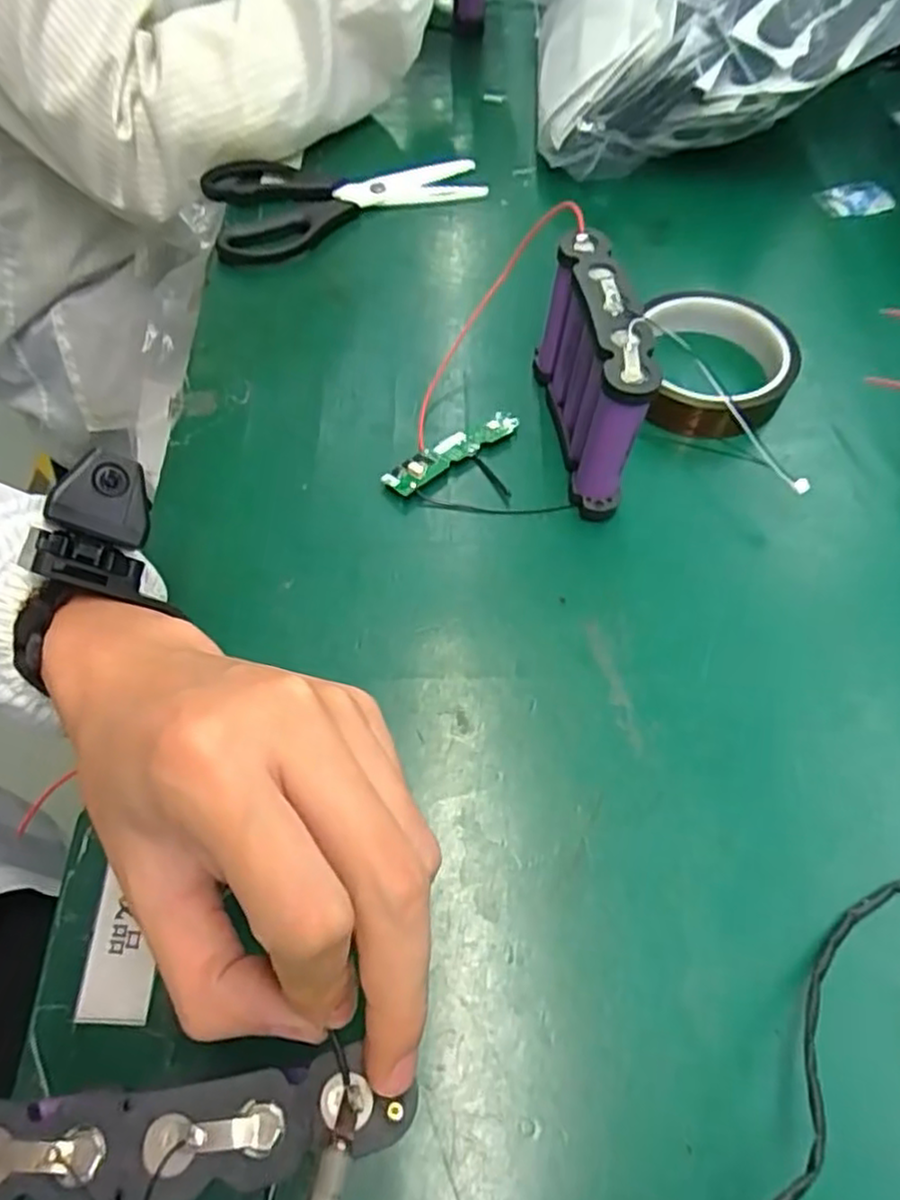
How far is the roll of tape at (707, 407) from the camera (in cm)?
38.3
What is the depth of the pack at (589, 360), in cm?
34.3
